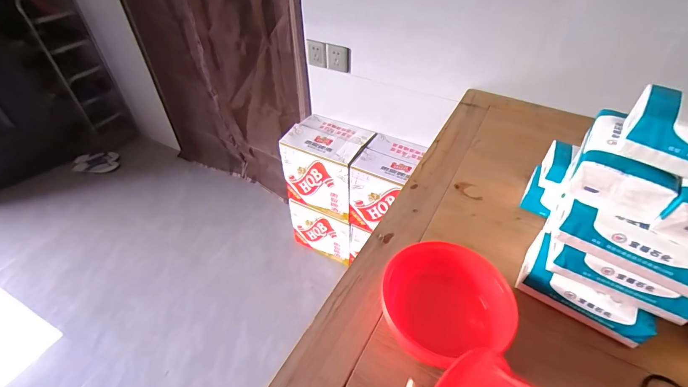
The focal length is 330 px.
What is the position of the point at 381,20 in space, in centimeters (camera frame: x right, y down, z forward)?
(12.6, -57.7, 109.8)

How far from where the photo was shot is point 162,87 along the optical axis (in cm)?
189.5

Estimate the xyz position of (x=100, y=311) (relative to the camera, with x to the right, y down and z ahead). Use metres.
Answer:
(-1.018, 0.494, 1.408)

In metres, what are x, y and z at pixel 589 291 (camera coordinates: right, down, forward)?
(0.333, 0.133, 0.450)

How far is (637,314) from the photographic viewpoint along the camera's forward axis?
0.435 meters

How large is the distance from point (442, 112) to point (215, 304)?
1230 millimetres

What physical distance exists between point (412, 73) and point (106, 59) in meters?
2.077

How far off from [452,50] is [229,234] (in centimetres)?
135.6

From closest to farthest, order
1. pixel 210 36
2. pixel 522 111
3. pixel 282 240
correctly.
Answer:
pixel 522 111, pixel 210 36, pixel 282 240

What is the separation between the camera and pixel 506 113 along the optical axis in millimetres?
894

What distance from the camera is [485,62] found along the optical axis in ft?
3.359

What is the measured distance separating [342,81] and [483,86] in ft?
1.630

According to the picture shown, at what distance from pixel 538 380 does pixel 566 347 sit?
0.238 feet

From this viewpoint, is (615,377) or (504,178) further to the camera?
(504,178)

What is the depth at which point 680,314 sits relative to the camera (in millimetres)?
403

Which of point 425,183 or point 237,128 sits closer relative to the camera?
point 425,183

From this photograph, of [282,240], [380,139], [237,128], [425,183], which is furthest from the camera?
[237,128]

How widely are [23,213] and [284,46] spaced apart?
165.8 cm

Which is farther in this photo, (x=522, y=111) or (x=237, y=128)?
(x=237, y=128)

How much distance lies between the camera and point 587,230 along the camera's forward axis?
1.317ft

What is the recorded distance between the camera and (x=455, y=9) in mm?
1018

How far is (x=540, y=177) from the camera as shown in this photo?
1.991ft

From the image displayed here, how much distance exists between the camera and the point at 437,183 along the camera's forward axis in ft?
2.256
